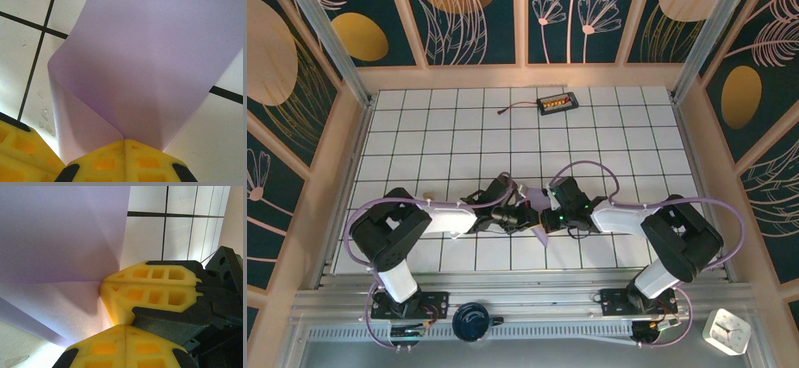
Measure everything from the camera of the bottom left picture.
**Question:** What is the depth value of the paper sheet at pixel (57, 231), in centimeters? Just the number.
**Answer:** 8.0

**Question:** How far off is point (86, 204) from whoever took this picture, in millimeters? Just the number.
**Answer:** 89

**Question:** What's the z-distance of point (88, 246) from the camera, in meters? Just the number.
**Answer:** 0.097

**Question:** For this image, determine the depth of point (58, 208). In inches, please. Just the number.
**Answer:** 3.1

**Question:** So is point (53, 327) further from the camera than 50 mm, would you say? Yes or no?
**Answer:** yes

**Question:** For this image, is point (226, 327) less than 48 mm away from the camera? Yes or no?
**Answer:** no

